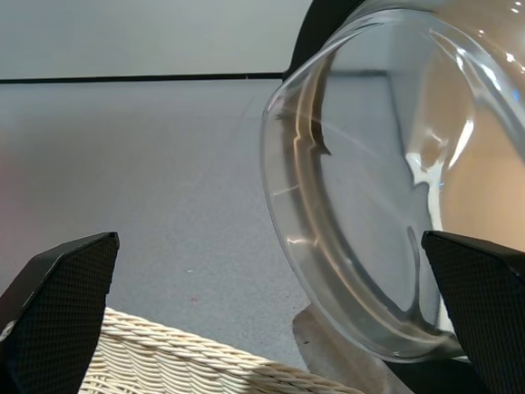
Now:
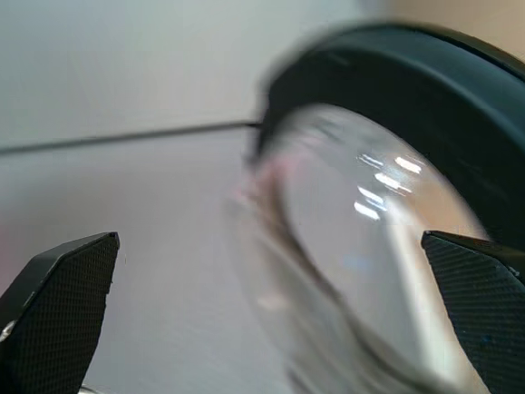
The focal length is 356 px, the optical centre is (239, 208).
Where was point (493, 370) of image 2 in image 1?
on the gripper
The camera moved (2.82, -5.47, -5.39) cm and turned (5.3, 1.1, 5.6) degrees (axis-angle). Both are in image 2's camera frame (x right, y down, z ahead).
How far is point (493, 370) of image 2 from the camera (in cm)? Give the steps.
In image 1: it moves with the camera, so can't triangulate
Depth by eye ≈ 7.7 cm
